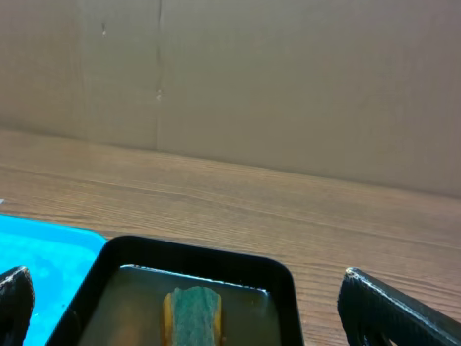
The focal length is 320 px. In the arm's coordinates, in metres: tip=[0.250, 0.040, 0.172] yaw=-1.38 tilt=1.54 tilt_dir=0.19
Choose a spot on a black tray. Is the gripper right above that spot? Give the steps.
Black tray: pixel (228, 267)
Where the gripper would land: below the picture
Error right in the picture ≈ 0.058 m
Error up in the picture ≈ 0.181 m
Picture right, in the arm's axes = (cos(yaw), sin(yaw)) = (cos(-1.38), sin(-1.38)) = (0.190, -0.982)
Picture up, in the arm's axes = (-sin(yaw), cos(yaw)) = (0.982, 0.190)
Move = error right × picture right + error up × picture up = 0.058 × (0.190, -0.982) + 0.181 × (0.982, 0.190) = (0.189, -0.023) m
New position = tip + move = (0.250, 0.040) + (0.189, -0.023) = (0.439, 0.017) m
Length of the move = √(0.189² + (-0.023)²) = 0.190 m
Lined up (within 0.02 m)? 0.190 ≥ 0.02, so no
